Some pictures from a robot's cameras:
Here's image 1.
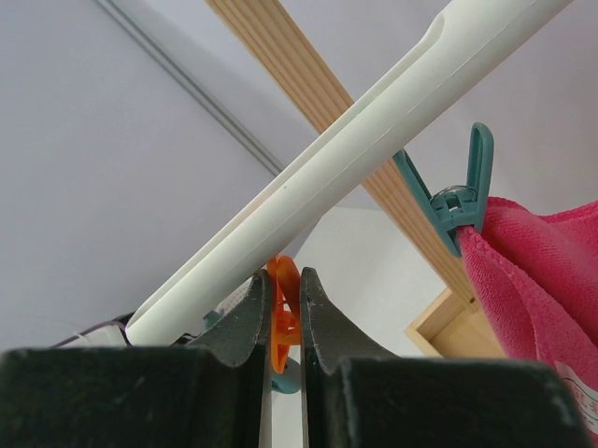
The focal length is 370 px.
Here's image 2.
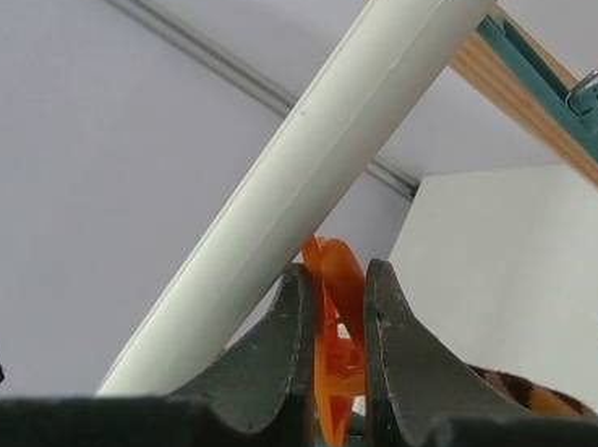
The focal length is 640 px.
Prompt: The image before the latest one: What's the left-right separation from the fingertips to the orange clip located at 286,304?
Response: left: 0.1 cm

